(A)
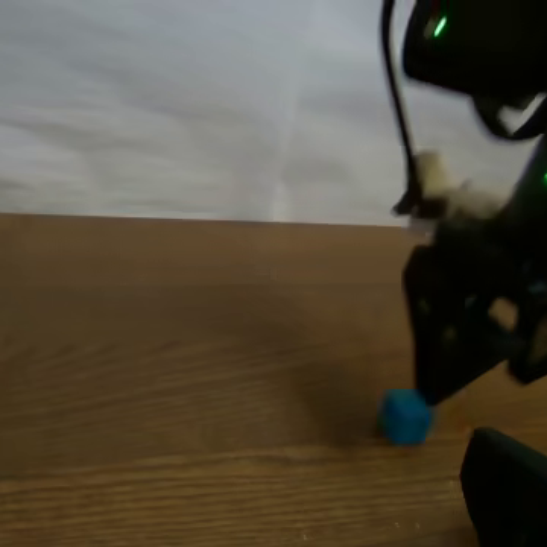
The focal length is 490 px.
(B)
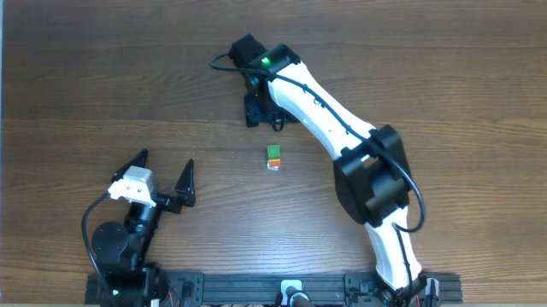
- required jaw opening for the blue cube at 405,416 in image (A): 3.8cm
